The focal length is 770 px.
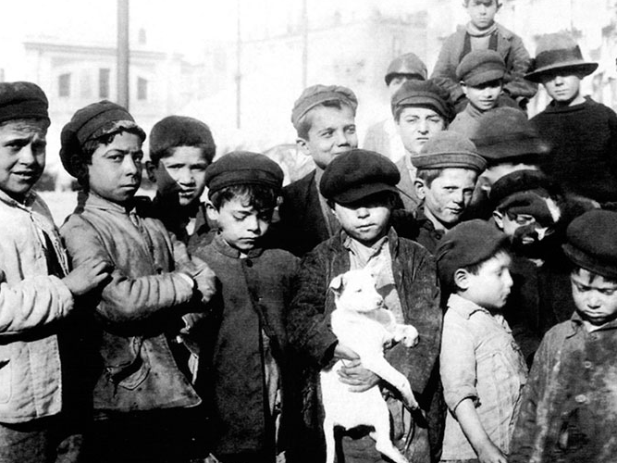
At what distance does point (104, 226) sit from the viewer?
10.6 ft

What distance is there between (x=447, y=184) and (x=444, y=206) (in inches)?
4.1

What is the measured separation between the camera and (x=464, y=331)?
10.7ft

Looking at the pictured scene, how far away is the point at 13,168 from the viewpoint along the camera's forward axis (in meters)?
3.00

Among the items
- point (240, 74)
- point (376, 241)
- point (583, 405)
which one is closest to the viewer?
point (583, 405)

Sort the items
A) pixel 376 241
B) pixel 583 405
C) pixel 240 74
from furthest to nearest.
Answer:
pixel 240 74, pixel 376 241, pixel 583 405

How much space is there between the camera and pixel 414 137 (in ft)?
15.0

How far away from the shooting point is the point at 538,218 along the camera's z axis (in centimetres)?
349

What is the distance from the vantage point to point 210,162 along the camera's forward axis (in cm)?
423

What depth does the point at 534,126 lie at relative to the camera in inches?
192

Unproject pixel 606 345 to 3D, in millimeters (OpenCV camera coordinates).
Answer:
(1114, 427, 2843)

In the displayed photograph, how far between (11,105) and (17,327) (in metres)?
0.87

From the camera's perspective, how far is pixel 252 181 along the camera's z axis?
3512 millimetres

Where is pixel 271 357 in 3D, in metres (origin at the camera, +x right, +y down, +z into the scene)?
(-0.17, 0.57, 3.50)

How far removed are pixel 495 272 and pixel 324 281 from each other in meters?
0.74

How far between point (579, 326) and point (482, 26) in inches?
160

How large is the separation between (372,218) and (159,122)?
1.49 m

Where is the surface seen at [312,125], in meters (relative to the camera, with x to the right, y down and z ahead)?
(0.02, -0.59, 4.30)

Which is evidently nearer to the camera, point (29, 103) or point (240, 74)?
point (29, 103)

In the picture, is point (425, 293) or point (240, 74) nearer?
point (425, 293)

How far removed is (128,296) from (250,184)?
80 cm

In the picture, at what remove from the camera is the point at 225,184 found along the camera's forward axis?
3505 mm

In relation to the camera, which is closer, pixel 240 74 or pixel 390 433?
pixel 390 433
